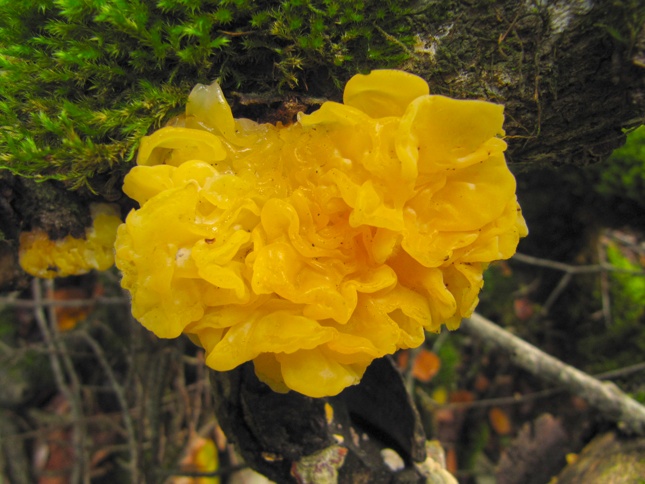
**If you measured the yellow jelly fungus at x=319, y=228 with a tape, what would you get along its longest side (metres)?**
0.062 m

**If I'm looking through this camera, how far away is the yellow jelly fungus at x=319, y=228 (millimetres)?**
71 mm

